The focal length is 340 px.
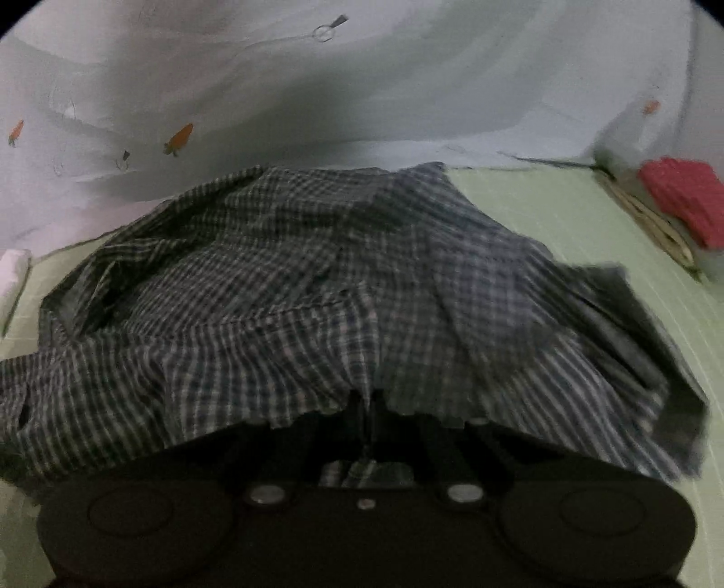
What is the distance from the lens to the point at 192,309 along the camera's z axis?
0.298m

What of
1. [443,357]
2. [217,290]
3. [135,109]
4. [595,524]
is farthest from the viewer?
[135,109]

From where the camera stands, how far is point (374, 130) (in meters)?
0.468

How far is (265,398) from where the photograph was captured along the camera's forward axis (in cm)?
23.4

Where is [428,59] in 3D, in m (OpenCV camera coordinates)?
(0.084, -0.362, 0.374)

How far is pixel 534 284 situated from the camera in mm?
262

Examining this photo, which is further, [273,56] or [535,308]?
[273,56]

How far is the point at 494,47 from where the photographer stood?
1.168 ft

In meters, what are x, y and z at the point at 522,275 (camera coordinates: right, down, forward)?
(0.130, -0.034, 0.266)

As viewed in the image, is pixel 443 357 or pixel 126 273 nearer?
pixel 443 357

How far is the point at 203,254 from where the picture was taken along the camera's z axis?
354 millimetres

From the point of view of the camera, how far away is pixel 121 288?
0.332 m

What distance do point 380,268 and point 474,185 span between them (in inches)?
10.11

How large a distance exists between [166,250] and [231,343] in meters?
0.192

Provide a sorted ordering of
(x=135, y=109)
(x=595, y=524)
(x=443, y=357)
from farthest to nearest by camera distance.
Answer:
1. (x=135, y=109)
2. (x=443, y=357)
3. (x=595, y=524)

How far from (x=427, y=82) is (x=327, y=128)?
0.167 m

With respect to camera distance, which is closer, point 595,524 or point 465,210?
point 595,524

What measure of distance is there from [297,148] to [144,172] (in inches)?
11.42

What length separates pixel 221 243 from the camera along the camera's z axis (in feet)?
1.194

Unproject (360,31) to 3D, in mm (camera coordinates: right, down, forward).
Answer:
(-11, -376, 334)

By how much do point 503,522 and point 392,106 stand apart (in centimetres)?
52.1

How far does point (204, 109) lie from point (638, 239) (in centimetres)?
66.4

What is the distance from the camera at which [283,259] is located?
1.089 feet
